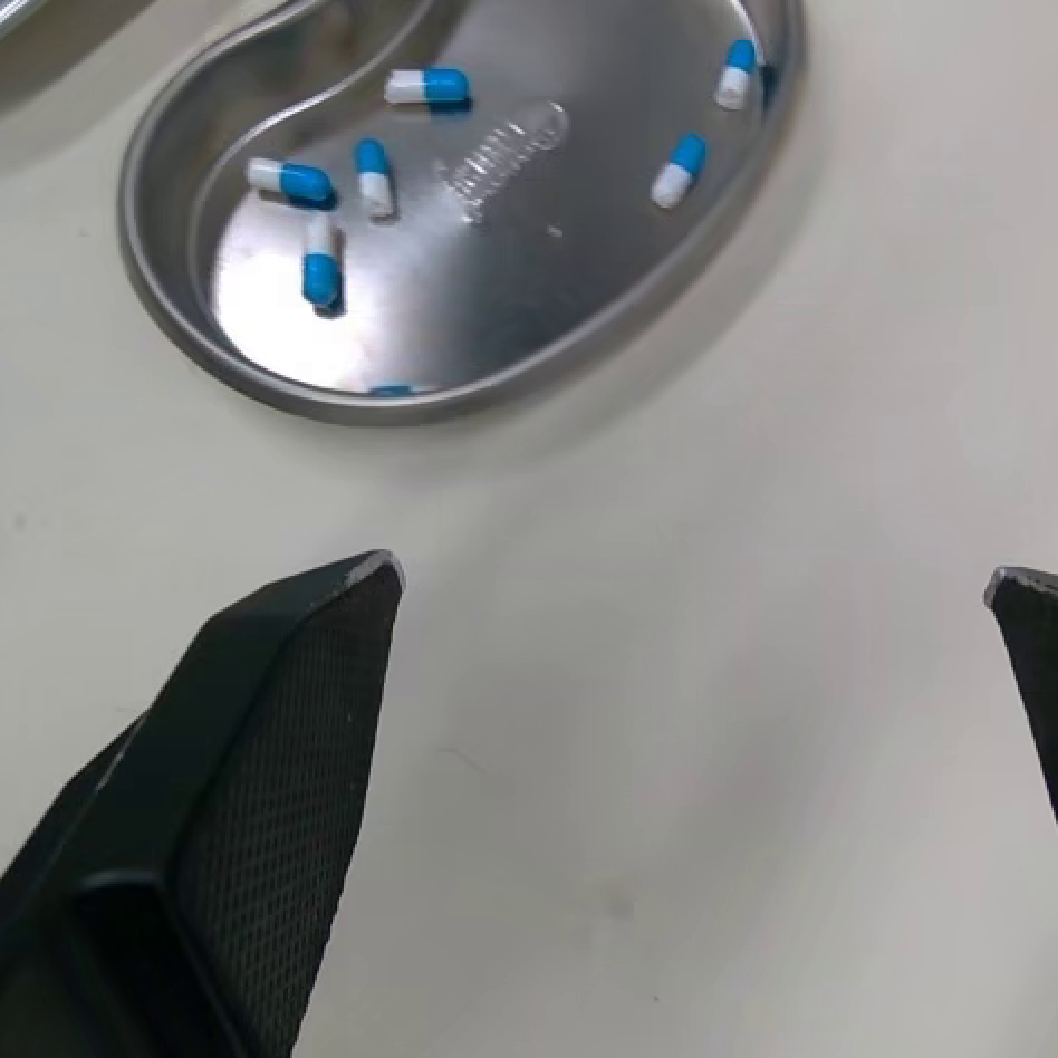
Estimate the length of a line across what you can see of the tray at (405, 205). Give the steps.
Actual span ≈ 14.3 cm
Endpoints: (121, 205), (746, 205)
Span in the image = 746 − 121 = 625 px
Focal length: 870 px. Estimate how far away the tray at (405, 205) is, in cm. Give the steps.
Depth = focal length × actual span / span in the image = 870 × 14.3 / 625 = 19.9 cm
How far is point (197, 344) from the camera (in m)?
0.188
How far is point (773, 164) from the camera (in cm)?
22.7
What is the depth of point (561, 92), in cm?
22.7
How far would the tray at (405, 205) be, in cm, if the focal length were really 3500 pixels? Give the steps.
Depth = focal length × actual span / span in the image = 3500 × 14.3 / 625 = 80.1 cm
